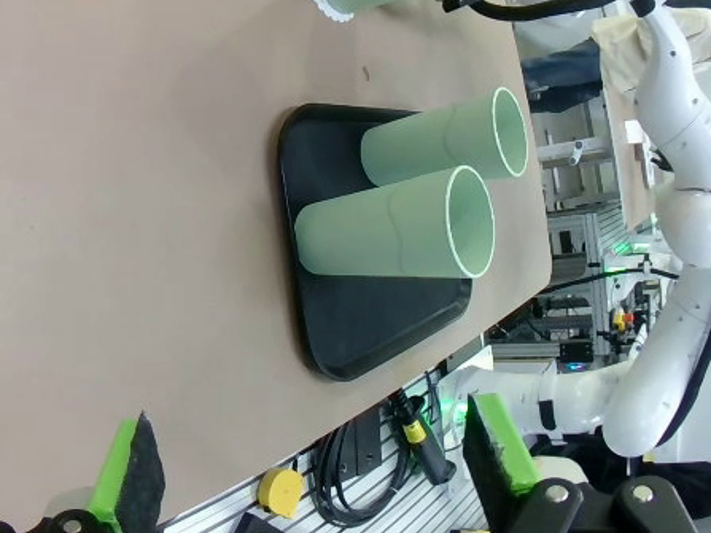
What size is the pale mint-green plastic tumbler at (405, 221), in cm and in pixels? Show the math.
Physical span: about 16.9 cm
Endpoints: (296, 221), (493, 221)
Apparent span = 493 - 296 = 197 px
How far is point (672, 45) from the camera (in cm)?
62.3
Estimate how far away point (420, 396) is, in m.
0.846
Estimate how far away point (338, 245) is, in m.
0.470
